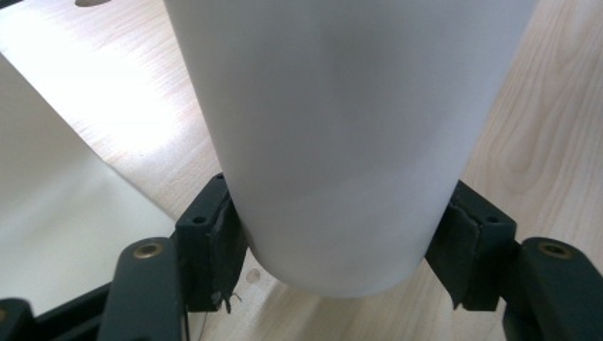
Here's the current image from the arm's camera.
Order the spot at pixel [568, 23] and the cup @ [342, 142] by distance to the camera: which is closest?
The cup @ [342, 142] is nearer the lens.
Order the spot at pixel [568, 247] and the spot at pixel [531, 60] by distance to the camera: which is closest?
The spot at pixel [568, 247] is nearer the lens.
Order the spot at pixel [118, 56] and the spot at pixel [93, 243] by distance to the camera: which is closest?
The spot at pixel [93, 243] is nearer the lens.
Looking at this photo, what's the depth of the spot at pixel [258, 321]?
Estimated at 0.123 m.
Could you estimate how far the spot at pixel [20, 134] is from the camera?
Looks like 0.137 m.
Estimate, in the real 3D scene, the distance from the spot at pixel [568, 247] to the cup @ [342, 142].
The distance is about 0.056 m.
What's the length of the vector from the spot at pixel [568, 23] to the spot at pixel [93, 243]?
I'd say 0.350 m.
